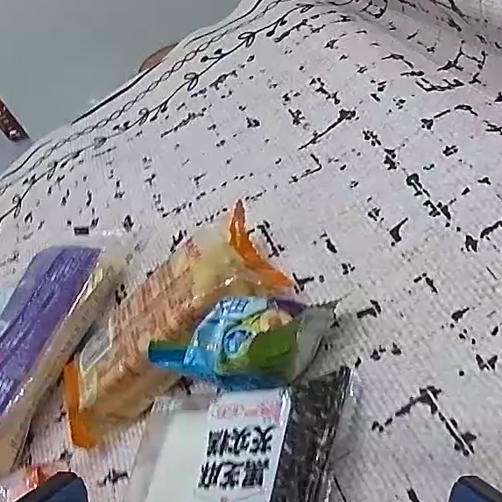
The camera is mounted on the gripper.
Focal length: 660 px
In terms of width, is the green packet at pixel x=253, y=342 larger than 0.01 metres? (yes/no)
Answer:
yes
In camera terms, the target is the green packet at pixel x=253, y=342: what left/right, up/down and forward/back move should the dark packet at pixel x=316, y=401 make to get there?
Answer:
left by 0.018 metres, up by 0.017 metres, forward by 0.004 metres
